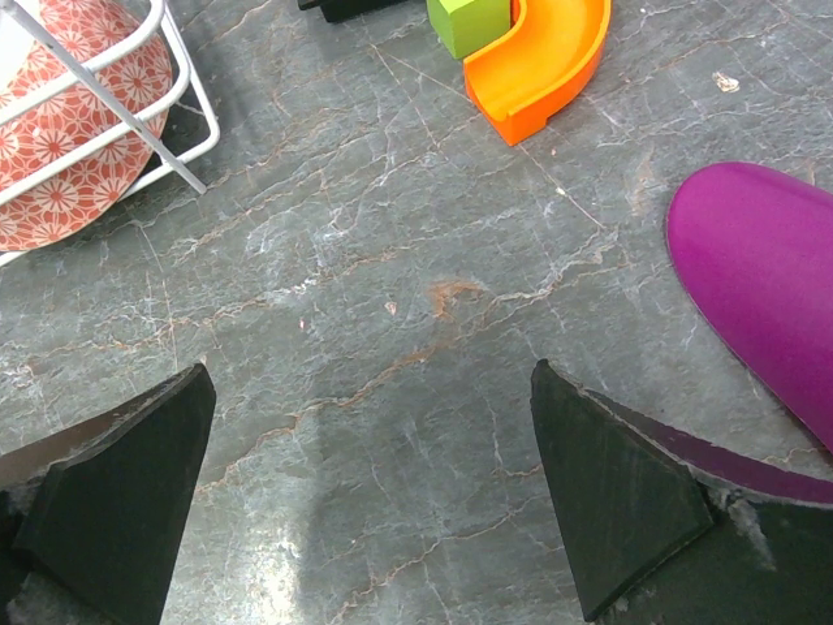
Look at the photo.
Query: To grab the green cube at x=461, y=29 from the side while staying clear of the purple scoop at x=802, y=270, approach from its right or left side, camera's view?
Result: left
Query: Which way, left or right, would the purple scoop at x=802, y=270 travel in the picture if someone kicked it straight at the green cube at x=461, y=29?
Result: left
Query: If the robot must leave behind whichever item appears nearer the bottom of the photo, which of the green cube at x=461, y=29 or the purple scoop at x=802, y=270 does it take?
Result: the green cube
